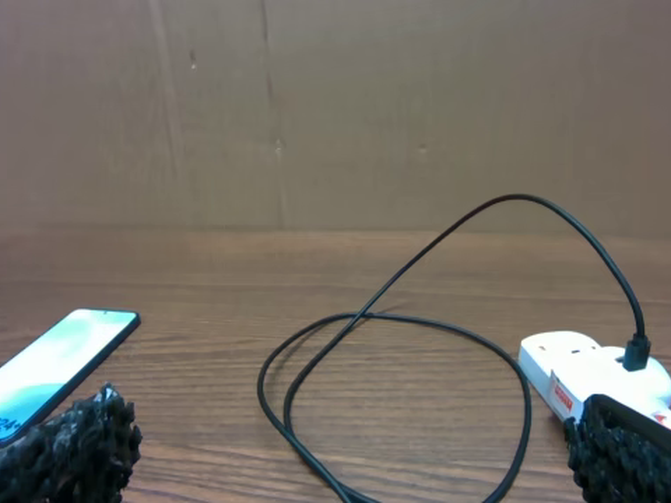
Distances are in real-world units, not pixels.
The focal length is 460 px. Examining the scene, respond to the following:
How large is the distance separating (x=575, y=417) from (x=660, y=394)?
51mm

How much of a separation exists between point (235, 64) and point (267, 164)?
0.129 metres

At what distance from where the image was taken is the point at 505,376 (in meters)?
0.357

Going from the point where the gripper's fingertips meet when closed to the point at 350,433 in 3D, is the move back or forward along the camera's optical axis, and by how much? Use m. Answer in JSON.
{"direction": "forward", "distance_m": 0.221}

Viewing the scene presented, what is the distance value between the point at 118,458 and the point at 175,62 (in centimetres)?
58.9

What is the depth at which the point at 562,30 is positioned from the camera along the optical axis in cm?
49.6

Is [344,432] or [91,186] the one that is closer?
[344,432]

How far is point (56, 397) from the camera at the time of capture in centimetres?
35.8

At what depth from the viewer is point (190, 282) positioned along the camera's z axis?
0.526 m

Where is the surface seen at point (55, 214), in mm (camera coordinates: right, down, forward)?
(-422, -56, 705)

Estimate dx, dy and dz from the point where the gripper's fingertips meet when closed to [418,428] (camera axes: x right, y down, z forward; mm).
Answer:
(54, 90, 222)

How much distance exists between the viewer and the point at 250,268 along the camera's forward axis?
0.546 meters

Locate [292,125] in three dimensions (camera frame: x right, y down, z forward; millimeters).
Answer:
(-55, -164, 592)

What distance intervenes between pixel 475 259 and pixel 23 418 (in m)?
0.455

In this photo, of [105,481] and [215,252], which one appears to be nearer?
[105,481]

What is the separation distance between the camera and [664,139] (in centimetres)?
52.4

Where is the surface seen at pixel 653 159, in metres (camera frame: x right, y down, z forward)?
(0.394, -0.113, 0.536)

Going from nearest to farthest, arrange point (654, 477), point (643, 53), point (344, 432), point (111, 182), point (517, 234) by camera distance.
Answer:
point (654, 477) → point (344, 432) → point (643, 53) → point (517, 234) → point (111, 182)

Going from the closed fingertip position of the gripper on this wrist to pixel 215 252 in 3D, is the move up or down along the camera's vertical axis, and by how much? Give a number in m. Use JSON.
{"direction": "up", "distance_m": 0.033}

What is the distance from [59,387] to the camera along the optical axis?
14.38 inches

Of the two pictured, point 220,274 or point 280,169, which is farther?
point 280,169

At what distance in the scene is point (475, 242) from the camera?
58.2cm

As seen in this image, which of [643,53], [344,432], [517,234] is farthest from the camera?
[517,234]

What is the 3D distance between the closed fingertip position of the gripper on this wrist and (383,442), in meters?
0.235

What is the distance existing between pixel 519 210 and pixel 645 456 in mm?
561

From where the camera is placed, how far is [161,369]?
1.285 feet

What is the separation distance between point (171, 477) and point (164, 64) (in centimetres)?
49.3
